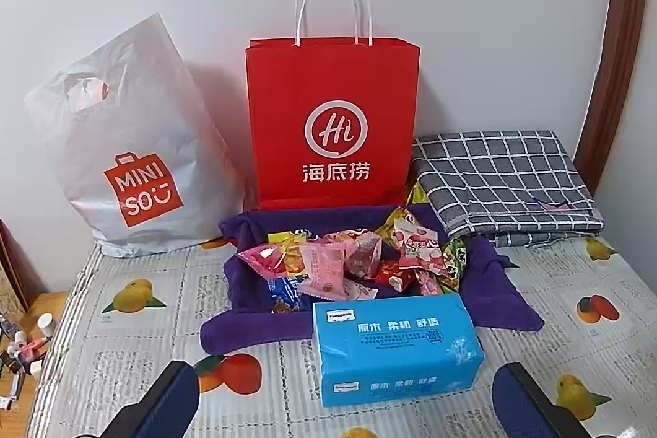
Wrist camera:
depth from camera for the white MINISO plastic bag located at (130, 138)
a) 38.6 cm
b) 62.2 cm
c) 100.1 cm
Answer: a) 38.6 cm
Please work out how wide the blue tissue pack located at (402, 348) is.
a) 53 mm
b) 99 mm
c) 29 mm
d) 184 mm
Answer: b) 99 mm
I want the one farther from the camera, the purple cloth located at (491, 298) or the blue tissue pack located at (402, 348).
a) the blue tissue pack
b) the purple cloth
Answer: b) the purple cloth
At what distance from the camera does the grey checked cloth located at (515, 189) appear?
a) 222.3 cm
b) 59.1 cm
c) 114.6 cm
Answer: b) 59.1 cm
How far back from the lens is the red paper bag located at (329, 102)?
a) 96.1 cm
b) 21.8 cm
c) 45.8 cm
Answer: c) 45.8 cm
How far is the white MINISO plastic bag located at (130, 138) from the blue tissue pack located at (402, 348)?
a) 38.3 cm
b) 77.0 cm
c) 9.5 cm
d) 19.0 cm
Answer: a) 38.3 cm
